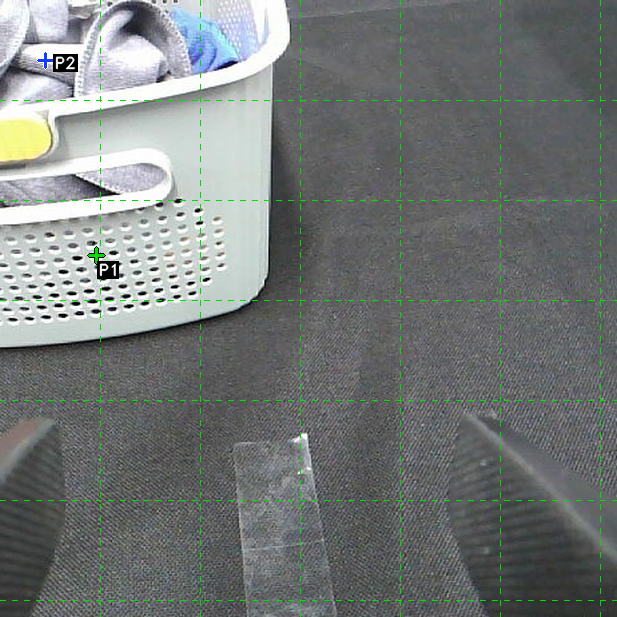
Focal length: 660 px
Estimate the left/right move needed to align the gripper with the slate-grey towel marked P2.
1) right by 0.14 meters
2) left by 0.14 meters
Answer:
2)
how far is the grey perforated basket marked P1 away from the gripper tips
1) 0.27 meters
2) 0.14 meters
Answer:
1)
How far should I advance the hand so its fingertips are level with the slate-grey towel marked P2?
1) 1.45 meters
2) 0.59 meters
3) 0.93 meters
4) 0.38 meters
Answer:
4)
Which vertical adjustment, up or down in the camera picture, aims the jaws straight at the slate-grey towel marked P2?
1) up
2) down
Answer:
1)
